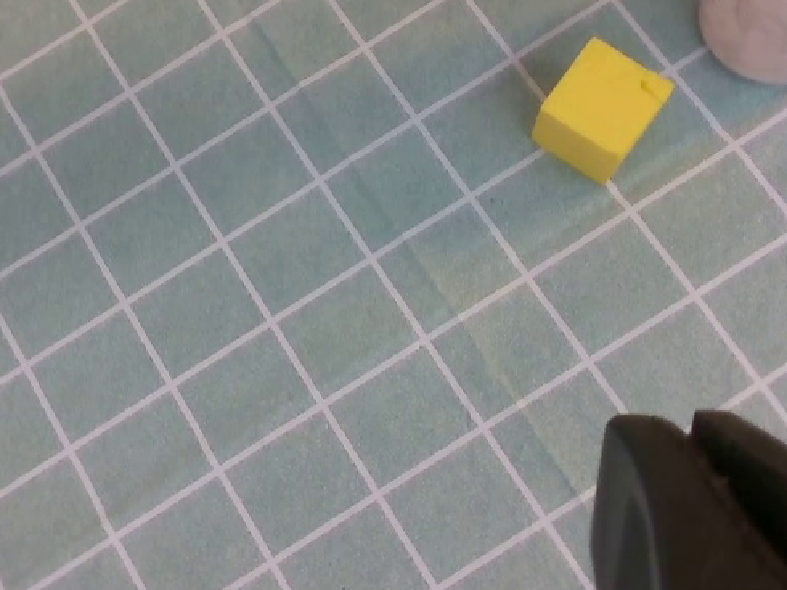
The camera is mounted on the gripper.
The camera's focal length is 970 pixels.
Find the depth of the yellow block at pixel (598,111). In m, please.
Around 0.362 m.
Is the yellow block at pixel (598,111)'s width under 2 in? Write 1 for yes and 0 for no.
1
